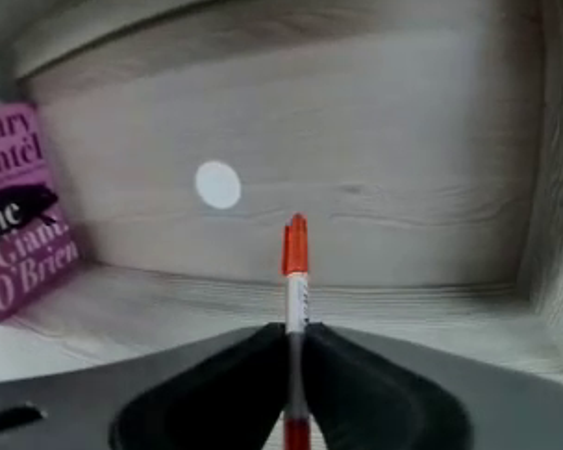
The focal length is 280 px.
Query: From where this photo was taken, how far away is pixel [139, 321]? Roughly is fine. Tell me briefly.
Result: Looking through the camera, pixel [139, 321] is about 27 cm away.
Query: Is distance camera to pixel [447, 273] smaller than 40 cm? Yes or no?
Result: Yes.
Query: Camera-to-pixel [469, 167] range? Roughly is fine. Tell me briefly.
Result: In camera coordinates, pixel [469, 167] has a depth of 20 cm.
